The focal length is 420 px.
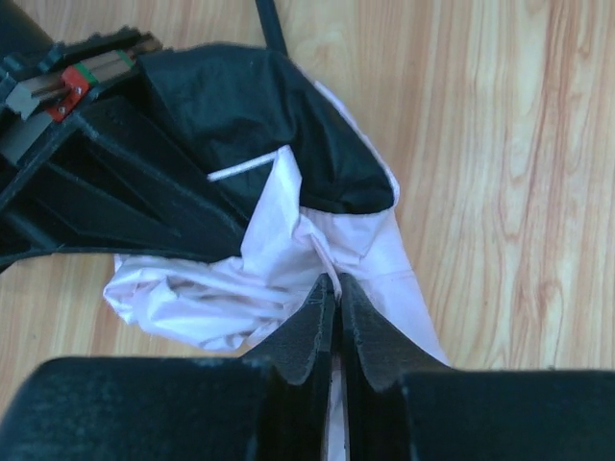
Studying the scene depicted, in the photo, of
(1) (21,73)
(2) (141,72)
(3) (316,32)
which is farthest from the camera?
(3) (316,32)

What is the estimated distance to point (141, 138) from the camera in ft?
0.451

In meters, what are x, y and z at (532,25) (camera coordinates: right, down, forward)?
(0.099, -0.090, 0.174)

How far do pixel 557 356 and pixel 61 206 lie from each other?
19.9 centimetres

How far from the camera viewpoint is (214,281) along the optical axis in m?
0.162

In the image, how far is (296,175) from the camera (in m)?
0.148

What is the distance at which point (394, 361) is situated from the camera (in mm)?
76

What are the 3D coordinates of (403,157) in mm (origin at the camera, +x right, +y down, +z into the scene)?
(44, -33, 186)

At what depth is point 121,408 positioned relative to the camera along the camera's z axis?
1.28 inches

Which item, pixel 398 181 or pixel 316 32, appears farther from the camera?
pixel 316 32

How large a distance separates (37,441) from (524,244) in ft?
0.569

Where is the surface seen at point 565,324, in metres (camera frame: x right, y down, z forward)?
(0.104, 0.038, 0.157)

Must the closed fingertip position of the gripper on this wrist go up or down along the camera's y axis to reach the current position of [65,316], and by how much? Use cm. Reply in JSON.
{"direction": "down", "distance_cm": 2.8}

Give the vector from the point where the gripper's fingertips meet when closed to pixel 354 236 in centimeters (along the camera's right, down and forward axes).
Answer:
(0.7, -1.6, 1.2)

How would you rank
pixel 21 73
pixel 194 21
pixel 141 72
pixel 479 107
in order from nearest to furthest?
pixel 21 73 → pixel 141 72 → pixel 479 107 → pixel 194 21

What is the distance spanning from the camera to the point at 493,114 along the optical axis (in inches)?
6.90

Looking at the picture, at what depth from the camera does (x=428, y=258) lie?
17.7 centimetres

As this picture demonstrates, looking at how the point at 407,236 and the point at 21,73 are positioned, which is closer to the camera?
the point at 21,73

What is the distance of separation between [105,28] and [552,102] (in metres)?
0.244

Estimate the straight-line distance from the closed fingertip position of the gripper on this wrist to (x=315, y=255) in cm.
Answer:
1.5

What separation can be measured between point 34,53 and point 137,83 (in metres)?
0.029

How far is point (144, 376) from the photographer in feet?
0.113

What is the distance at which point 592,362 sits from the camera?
152mm

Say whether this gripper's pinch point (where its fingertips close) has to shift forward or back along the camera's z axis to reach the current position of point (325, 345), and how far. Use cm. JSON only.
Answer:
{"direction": "back", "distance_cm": 6.2}

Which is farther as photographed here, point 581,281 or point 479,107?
point 479,107

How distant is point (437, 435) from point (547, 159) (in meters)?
0.170

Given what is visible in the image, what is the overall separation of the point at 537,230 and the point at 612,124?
2.10 inches
